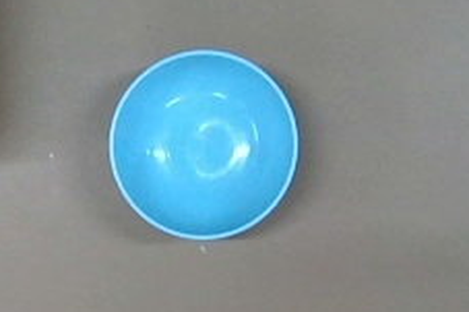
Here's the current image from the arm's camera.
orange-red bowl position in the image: not in this picture
the blue bowl @ (x=203, y=143) width: 5.5 inches
